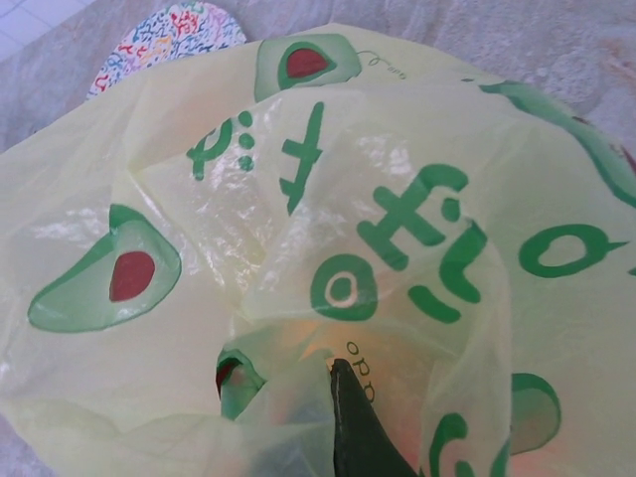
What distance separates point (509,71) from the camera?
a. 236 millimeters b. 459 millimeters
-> a
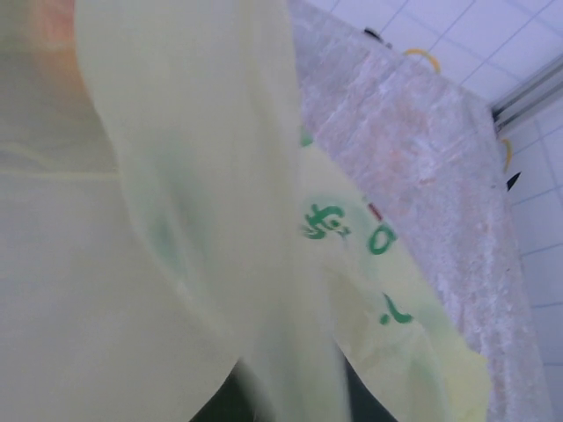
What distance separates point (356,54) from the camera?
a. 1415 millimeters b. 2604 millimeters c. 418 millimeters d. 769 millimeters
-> c
